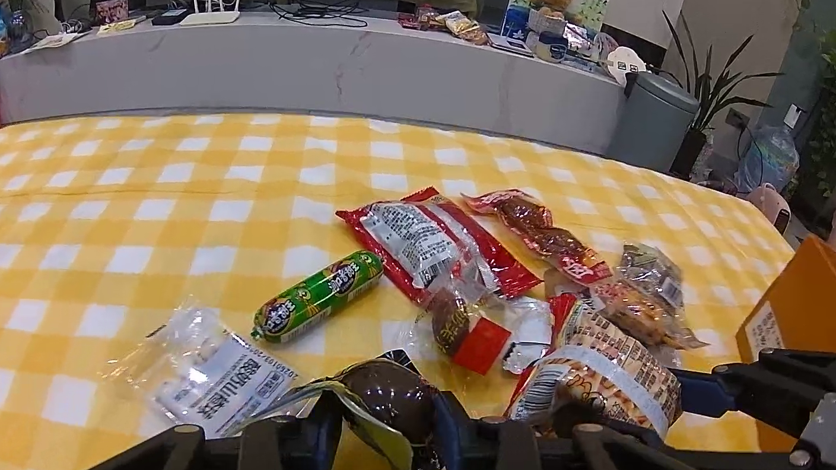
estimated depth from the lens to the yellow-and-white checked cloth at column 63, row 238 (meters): 0.26
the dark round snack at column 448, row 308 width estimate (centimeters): 2
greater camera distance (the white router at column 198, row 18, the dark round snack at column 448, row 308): white router
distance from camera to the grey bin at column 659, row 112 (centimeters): 117
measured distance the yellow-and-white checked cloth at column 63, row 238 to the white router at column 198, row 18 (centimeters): 134
